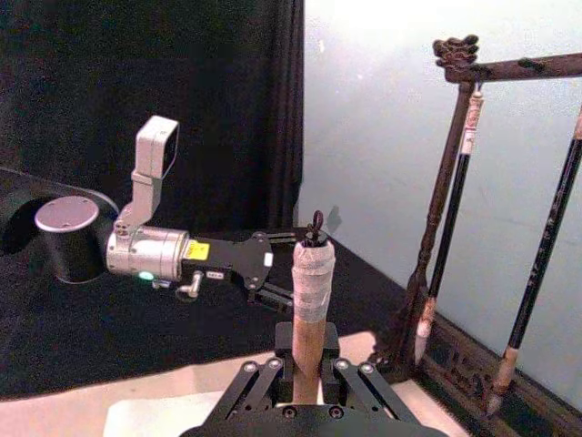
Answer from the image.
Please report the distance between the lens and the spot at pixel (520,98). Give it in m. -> 0.438 m
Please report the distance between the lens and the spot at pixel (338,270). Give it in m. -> 0.700 m
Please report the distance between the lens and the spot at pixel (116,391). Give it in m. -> 0.384 m
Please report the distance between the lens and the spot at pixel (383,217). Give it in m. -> 0.696 m
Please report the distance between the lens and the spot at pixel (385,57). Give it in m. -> 0.663 m
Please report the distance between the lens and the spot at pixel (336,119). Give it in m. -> 0.835 m
